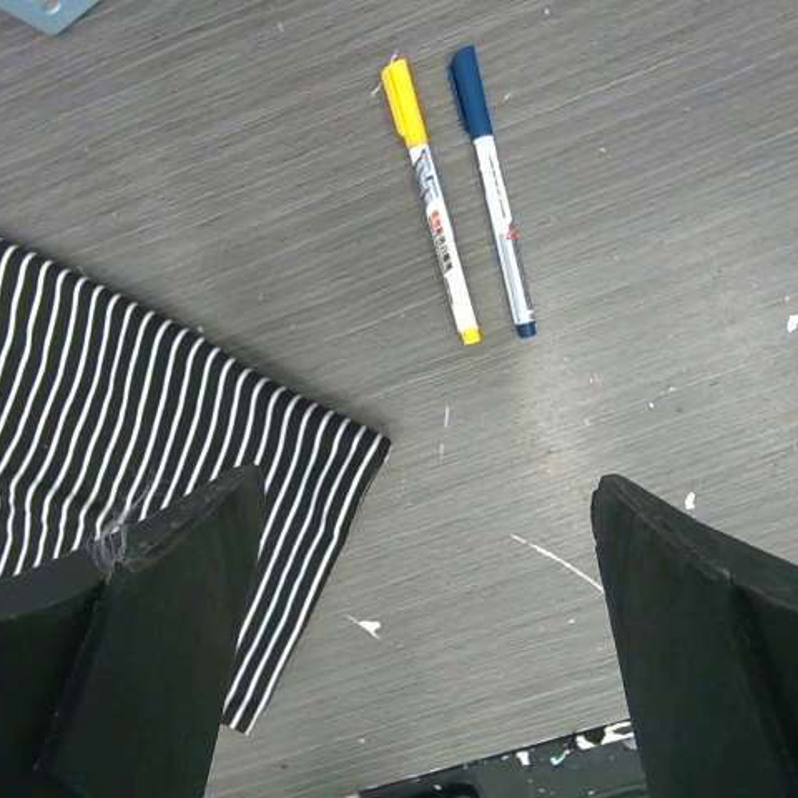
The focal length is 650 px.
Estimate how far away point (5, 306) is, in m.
0.33
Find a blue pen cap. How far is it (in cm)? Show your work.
Location: (466, 75)
Edge pixels: (460, 51), (478, 137)
Size in the image = √((478 - 460)² + (137 - 51)²) = 88 px
Real size ≈ 4.0 cm
Distance = focal length × real size / size in the image = 650 × 4.0 / 88 = 29.5 cm
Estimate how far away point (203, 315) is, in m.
0.34
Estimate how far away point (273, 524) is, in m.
0.35
